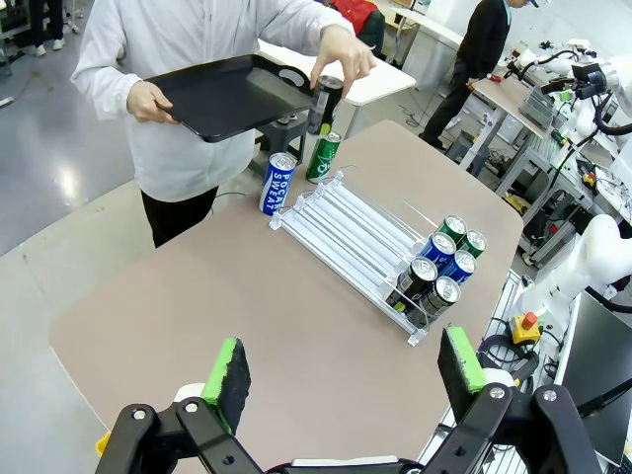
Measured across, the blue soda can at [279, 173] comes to 5.2 cm.
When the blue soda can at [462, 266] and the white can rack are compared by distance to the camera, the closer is the blue soda can.
